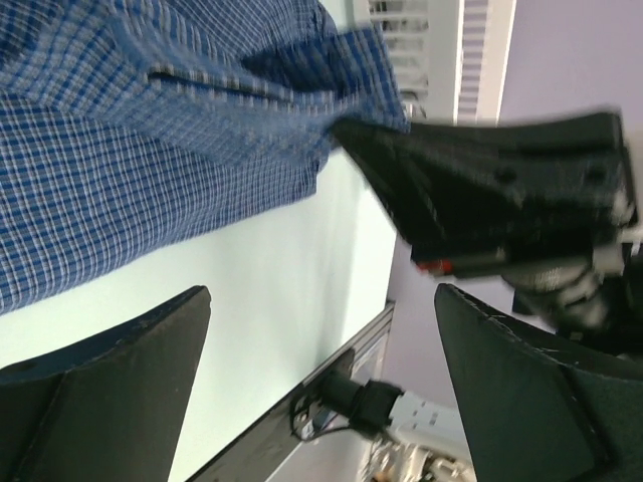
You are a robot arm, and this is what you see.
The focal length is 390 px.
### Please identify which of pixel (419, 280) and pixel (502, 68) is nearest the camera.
pixel (502, 68)

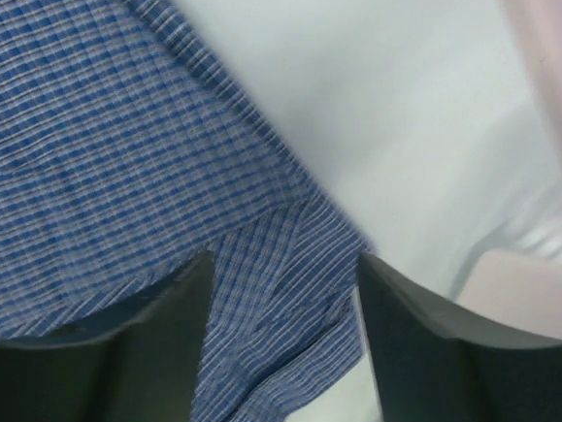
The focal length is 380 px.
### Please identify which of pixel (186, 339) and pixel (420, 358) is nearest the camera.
pixel (420, 358)

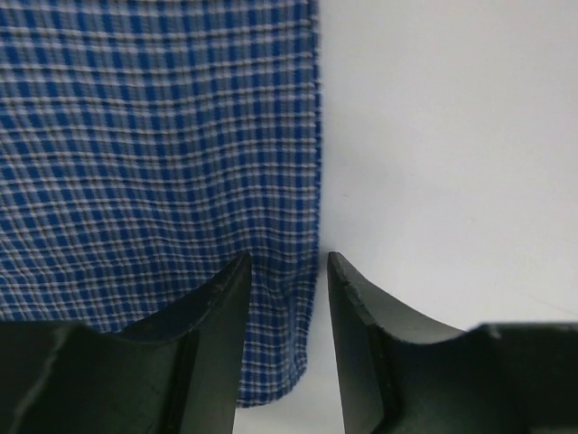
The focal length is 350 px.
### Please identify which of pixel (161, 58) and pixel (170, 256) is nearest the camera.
pixel (161, 58)

